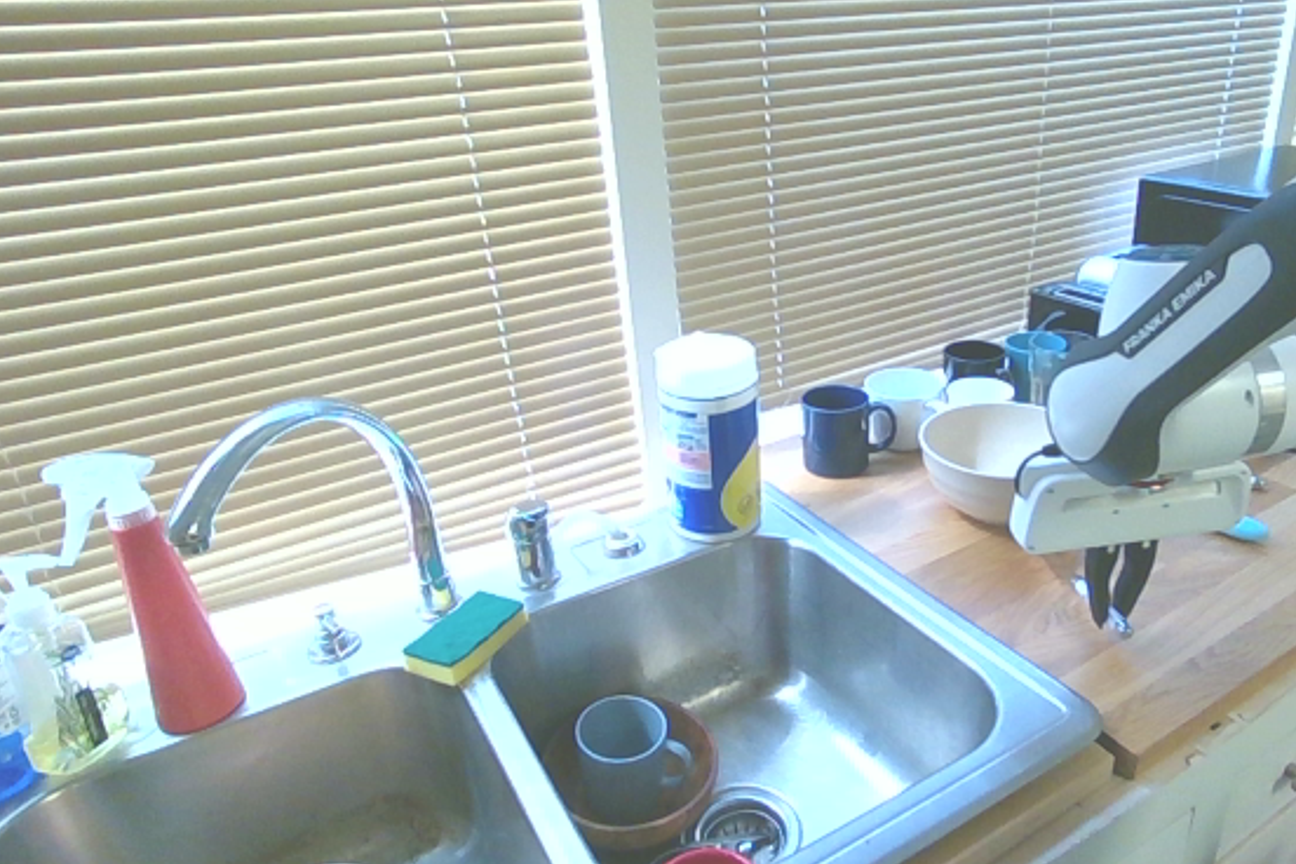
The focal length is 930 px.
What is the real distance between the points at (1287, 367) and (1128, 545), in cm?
24.3
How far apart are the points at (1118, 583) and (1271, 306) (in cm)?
40.6
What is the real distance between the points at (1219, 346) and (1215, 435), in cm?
11.1
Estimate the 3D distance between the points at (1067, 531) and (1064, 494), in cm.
3.7
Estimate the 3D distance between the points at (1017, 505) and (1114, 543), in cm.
9.3
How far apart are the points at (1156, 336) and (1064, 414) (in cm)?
8.8
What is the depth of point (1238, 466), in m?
0.745
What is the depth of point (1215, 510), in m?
0.771
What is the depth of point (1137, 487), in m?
0.736
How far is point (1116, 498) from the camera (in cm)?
75.6
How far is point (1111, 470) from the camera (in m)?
0.593
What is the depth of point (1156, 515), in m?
0.765
